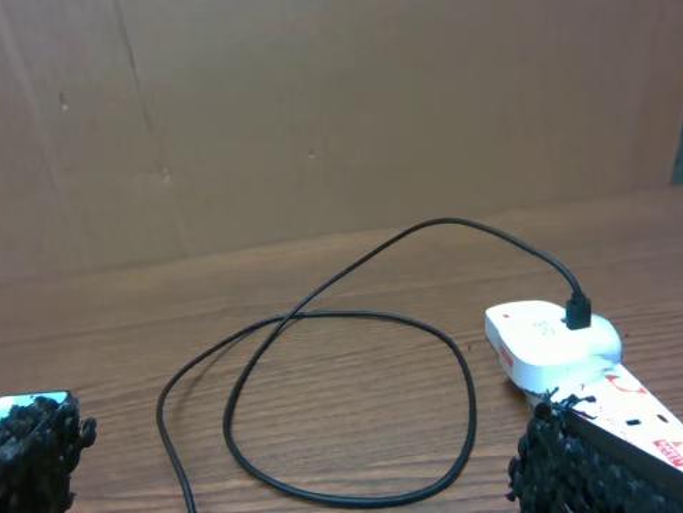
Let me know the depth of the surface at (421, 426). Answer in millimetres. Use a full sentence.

The surface at (421, 426) appears at a camera distance of 326mm.

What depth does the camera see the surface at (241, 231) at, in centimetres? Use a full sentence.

Measured from the camera, the surface at (241, 231) is 63.0cm away.

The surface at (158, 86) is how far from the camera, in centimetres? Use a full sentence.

The surface at (158, 86) sits 54.3cm from the camera.

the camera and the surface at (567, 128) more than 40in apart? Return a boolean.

false

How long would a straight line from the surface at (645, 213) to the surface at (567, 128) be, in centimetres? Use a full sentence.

distance from the surface at (645, 213) to the surface at (567, 128) is roughly 13.7cm

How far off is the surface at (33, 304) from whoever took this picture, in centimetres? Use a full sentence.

In this image, the depth of the surface at (33, 304) is roughly 56.1cm.

